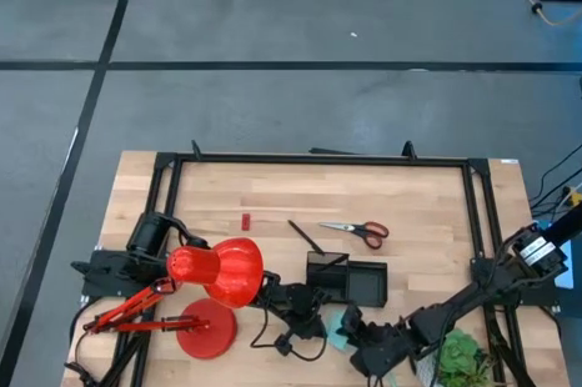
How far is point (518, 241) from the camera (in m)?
0.698
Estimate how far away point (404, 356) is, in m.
0.784
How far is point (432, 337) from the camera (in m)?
0.767
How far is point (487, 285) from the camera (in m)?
0.685
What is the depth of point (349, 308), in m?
0.875
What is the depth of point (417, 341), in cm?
81.7
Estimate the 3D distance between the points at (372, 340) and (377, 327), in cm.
3.1
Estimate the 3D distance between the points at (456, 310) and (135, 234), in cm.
59.3
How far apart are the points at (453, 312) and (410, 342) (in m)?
0.109
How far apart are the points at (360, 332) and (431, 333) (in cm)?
18.3
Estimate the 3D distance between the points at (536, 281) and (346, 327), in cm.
37.8
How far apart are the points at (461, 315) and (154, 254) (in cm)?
56.4
